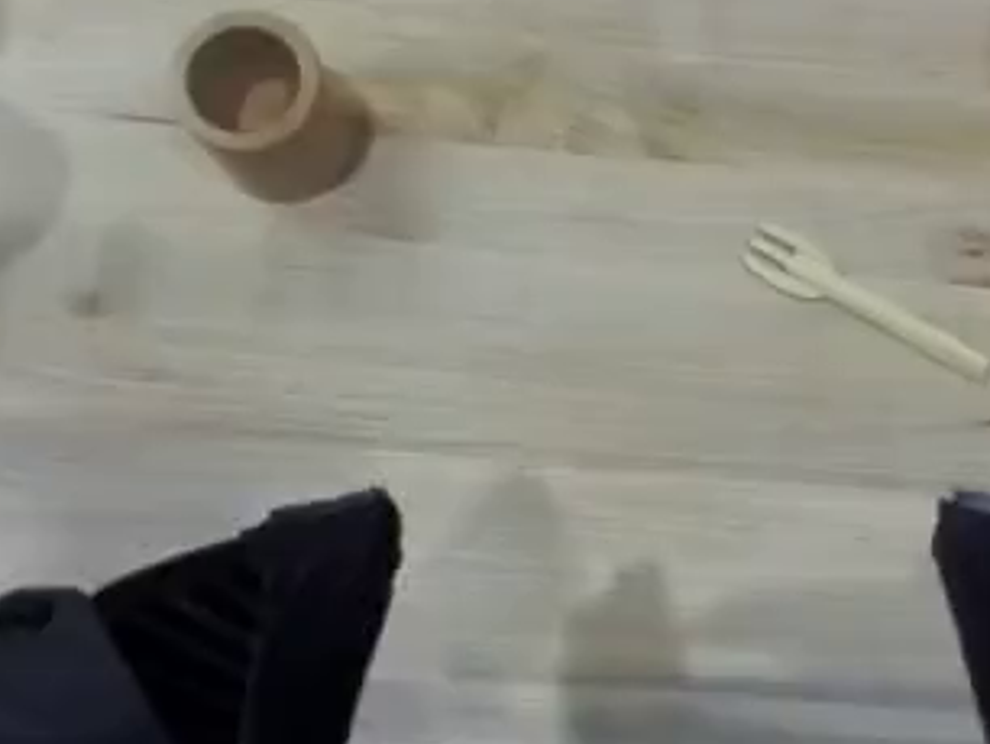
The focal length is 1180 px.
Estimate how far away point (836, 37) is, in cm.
52.4
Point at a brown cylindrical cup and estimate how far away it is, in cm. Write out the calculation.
Pixel: (276, 118)
Opposite edges: (214, 157), (320, 58)
Apparent span = sqrt((320 - 214)^2 + (157 - 58)^2) = 145 px
Actual span: about 5.6 cm
Depth = focal length * actual span / apparent span = 1180 * 5.6 / 145 = 45.6 cm
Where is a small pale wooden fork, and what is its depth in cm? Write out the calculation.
Pixel: (787, 260)
Opposite edges: (747, 243), (987, 363)
Apparent span = sqrt((987 - 747)^2 + (363 - 243)^2) = 268 px
Actual span: about 11.3 cm
Depth = focal length * actual span / apparent span = 1180 * 11.3 / 268 = 49.8 cm
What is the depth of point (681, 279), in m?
0.50
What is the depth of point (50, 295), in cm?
49.5
